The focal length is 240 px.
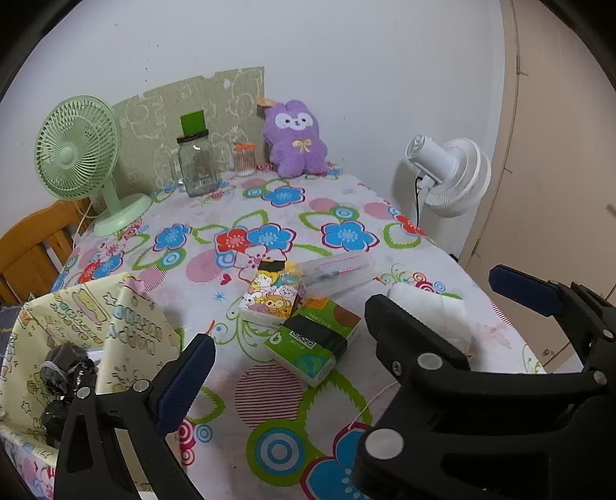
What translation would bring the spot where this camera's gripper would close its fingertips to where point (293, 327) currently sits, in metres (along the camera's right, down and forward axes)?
(-0.014, 0.015, 0.064)

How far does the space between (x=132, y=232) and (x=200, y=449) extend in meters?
0.425

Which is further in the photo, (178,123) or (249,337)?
(178,123)

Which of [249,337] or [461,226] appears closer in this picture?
[249,337]

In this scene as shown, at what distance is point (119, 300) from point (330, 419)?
17.8cm

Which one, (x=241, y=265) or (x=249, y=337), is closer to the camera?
(x=249, y=337)

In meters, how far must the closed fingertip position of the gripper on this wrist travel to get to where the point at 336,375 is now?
0.083

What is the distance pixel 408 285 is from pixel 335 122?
1.860 ft

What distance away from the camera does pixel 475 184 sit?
52.0 cm

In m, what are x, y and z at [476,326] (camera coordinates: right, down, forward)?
(0.184, 0.065, 0.211)

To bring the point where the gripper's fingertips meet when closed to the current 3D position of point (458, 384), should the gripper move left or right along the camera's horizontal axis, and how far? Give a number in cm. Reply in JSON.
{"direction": "right", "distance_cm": 3.5}

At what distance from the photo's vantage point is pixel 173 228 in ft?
1.208

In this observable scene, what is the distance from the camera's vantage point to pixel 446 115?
65.7 centimetres

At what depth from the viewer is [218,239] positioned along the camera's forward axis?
0.336 metres

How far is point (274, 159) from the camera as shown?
1.640ft

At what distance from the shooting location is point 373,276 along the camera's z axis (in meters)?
0.258

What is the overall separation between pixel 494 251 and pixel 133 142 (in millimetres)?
1541

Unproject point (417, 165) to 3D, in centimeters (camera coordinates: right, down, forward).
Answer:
(31.7, -30.8, 60.6)

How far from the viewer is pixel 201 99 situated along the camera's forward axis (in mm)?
431

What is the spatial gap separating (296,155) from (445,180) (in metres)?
0.466

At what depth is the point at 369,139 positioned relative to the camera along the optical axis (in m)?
0.656

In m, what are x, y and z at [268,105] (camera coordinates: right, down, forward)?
(-0.105, -0.404, 0.481)

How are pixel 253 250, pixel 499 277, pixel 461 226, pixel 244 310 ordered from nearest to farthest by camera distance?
pixel 499 277 < pixel 244 310 < pixel 253 250 < pixel 461 226

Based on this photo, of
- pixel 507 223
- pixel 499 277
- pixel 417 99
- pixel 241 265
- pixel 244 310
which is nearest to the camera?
pixel 499 277

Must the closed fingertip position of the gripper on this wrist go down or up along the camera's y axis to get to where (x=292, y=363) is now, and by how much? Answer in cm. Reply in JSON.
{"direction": "down", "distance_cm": 3.8}

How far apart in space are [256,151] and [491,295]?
1.317 metres

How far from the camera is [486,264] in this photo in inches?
40.75
